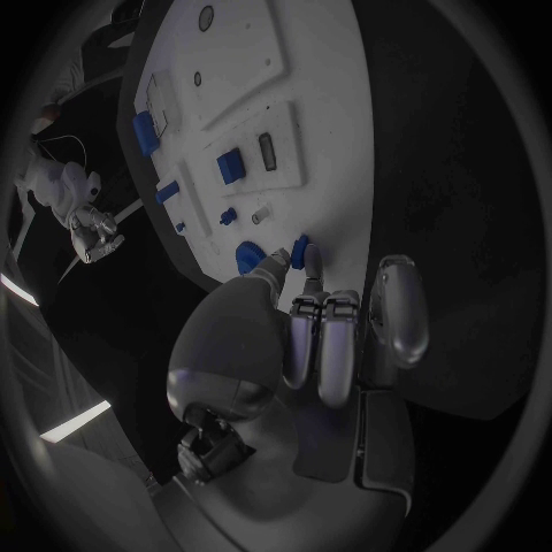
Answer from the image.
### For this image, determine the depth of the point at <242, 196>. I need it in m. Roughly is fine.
Approximately 0.16 m

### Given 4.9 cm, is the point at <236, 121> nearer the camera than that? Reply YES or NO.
NO

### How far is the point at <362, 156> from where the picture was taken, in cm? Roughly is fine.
Approximately 8 cm

